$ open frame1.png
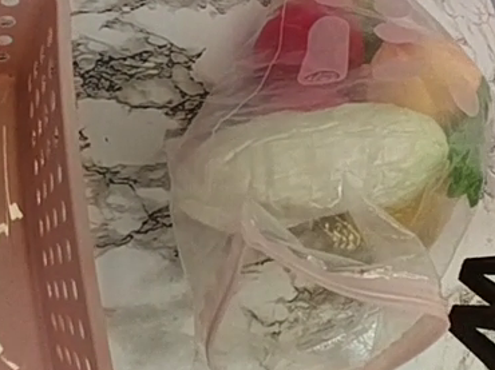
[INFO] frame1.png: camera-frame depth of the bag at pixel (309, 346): 29 cm
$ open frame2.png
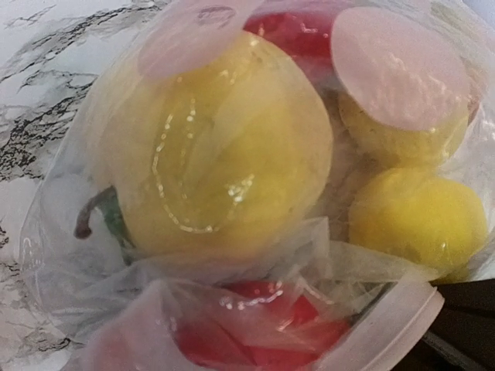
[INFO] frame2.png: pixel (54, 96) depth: 10 cm
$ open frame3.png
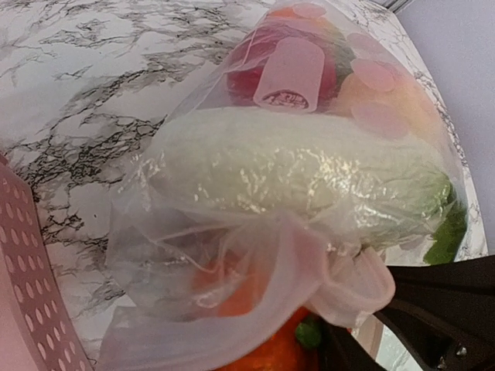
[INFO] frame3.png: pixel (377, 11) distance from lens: 44 cm
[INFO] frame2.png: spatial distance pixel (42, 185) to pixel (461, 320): 18 cm
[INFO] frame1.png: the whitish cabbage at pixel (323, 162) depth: 19 cm
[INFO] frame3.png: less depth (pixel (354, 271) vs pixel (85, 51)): pixel (354, 271)
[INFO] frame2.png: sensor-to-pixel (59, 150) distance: 10 cm
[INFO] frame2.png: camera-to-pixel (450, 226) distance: 8 cm
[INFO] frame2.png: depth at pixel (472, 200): 9 cm
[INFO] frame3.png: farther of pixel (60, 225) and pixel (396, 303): pixel (60, 225)
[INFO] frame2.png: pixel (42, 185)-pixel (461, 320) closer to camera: pixel (461, 320)
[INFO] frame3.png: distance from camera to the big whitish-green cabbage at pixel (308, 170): 8 cm
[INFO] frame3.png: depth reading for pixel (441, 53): 46 cm
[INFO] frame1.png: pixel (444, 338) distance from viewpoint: 38 cm
